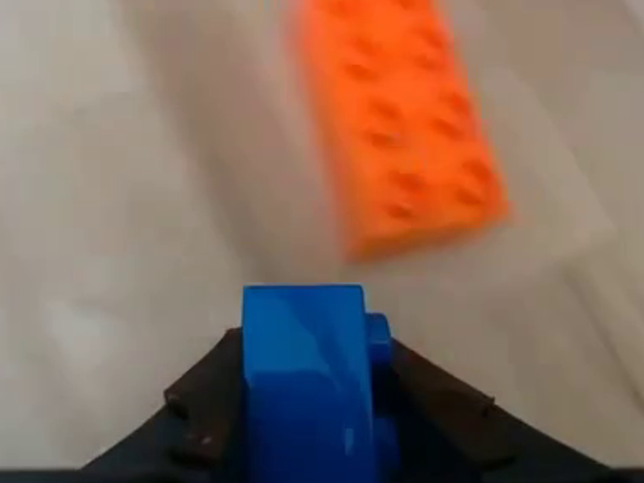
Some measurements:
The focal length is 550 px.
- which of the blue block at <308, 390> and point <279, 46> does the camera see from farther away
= point <279, 46>
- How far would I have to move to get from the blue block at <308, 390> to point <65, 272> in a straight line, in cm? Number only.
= 6.3
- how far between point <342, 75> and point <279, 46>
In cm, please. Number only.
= 3.0
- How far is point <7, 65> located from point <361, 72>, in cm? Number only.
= 8.1
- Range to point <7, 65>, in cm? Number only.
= 12.3
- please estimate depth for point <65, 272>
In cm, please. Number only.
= 11.2
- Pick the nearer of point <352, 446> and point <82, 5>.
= point <352, 446>
